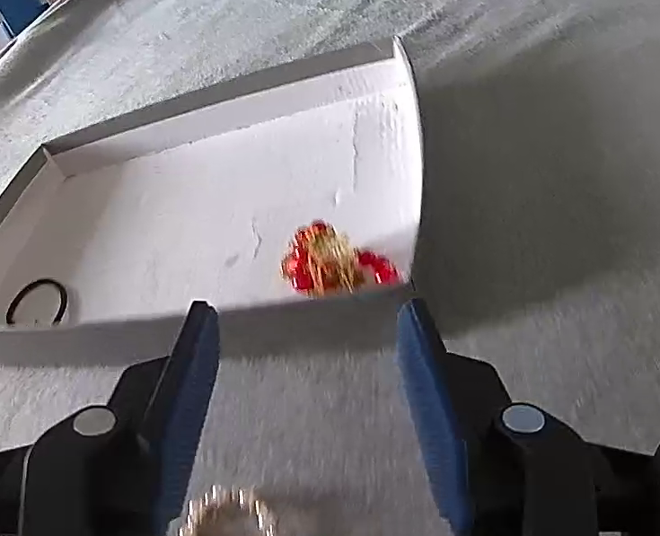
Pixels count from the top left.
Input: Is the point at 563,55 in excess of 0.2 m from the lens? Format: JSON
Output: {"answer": true}
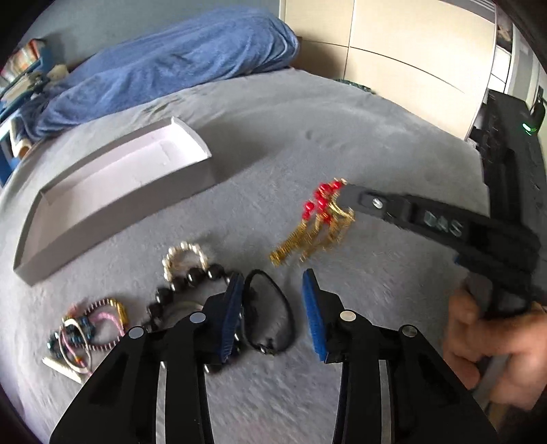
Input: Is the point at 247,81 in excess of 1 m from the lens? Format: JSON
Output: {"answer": false}
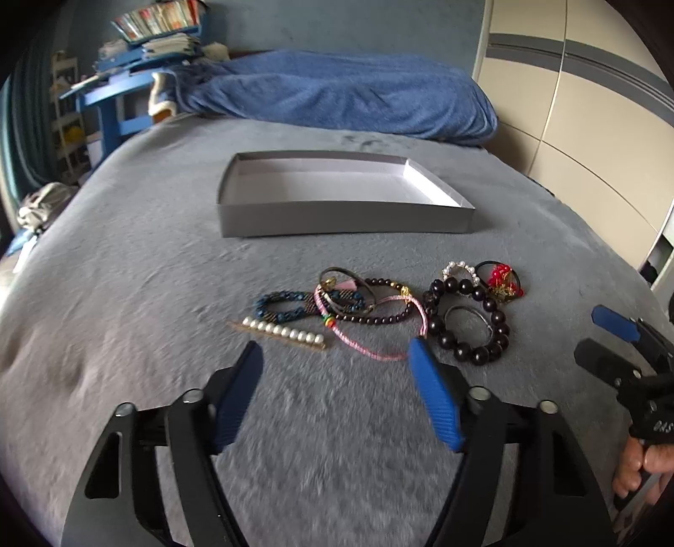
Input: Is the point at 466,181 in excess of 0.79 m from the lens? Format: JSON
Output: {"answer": false}
